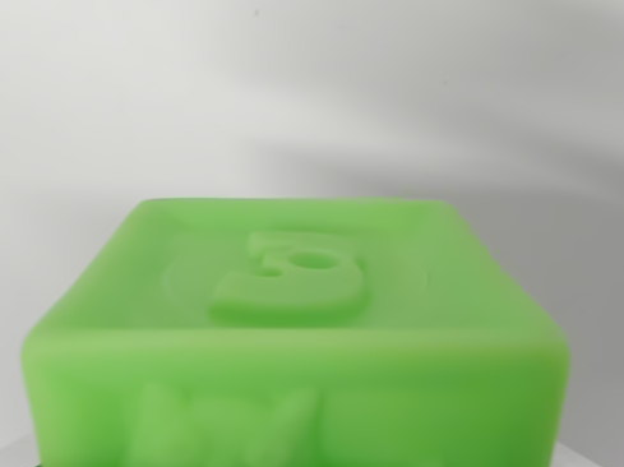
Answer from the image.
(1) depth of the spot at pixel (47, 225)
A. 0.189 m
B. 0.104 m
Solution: A
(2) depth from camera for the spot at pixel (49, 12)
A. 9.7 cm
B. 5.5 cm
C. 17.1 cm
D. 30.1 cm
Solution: C
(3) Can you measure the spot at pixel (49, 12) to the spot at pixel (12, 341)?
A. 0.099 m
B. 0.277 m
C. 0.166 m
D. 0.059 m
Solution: A
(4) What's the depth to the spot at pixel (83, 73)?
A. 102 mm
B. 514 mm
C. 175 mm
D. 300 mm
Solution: C
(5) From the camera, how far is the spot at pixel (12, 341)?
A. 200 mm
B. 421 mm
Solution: A
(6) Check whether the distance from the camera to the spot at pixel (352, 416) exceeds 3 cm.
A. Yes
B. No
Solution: A
